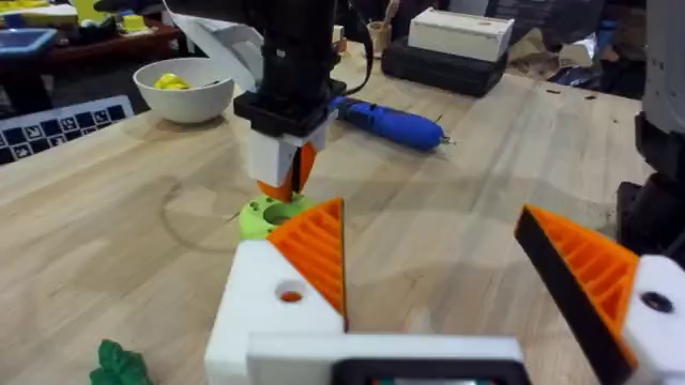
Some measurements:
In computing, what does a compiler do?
A compiler translates source code written in a programming language into another form, such as machine code.
The white box at 461,31 is how far from the camera?
76.9 centimetres
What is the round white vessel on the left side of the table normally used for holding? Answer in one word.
Food
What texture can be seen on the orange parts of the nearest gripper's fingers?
They have a row of raised parallel ridges.
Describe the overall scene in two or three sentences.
A robot gripper with orange ribbed fingers reaches over a light wooden tabletop, while another robot arm works at a lime-green round object. A white bowl holding something yellow, a blue handheld tool and a white box on a black case sit further back. The background is a cluttered workspace.
